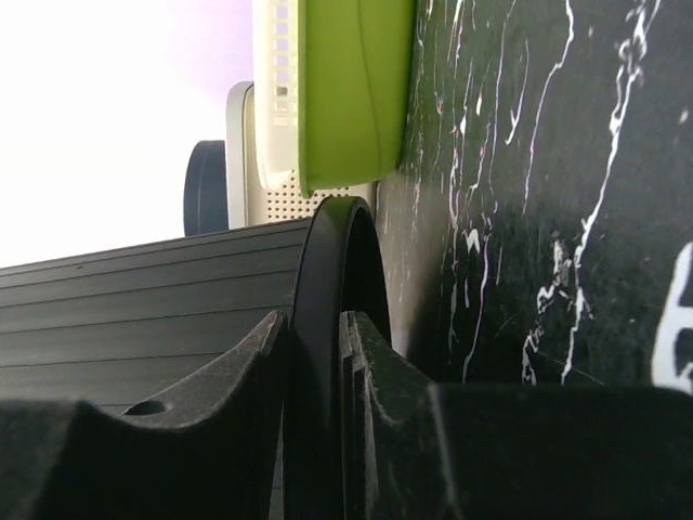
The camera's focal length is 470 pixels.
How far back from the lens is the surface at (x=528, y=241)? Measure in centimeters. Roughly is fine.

I'd say 12 centimeters.

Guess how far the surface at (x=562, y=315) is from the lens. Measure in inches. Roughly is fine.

I'd say 4 inches.

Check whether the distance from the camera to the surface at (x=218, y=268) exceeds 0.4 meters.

No.

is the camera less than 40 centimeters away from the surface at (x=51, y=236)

No.

